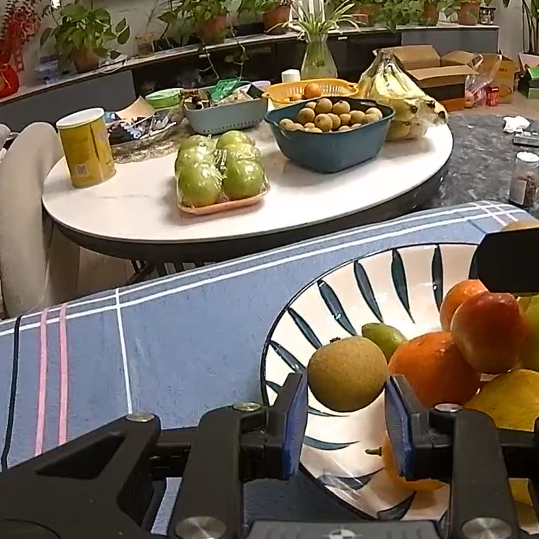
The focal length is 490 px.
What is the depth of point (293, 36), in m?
2.19
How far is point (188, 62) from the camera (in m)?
2.06
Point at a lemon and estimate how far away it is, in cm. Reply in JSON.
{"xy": [528, 400], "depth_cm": 15.9}
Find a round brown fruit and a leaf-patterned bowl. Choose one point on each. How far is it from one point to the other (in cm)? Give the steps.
Round brown fruit: pixel (347, 374), depth ≈ 14.5 cm
Leaf-patterned bowl: pixel (342, 286), depth ≈ 25.7 cm
Gap across the image ≈ 2.3 cm
Depth gap = 25.7 - 14.5 = 11.2 cm
Straight-line distance = √(gap across the image² + depth gap²) = √(2.3² + 11.2²) = 11.4 cm
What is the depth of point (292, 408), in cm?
11.8
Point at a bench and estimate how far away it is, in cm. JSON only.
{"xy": [114, 358], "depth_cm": 25.1}
